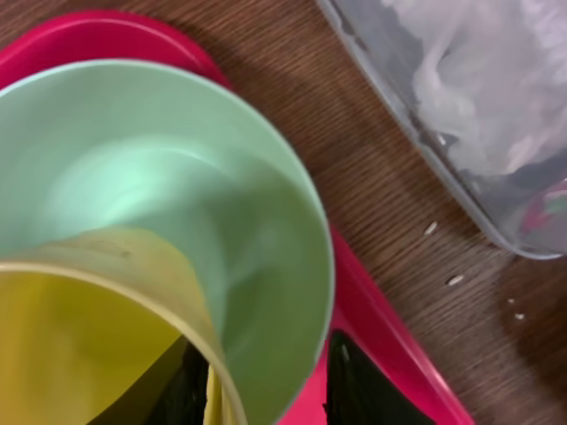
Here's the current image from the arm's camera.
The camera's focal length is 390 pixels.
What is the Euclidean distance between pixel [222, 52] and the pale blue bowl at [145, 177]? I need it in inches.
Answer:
About 2.3 inches
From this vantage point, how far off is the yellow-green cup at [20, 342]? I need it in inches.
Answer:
About 3.9 inches
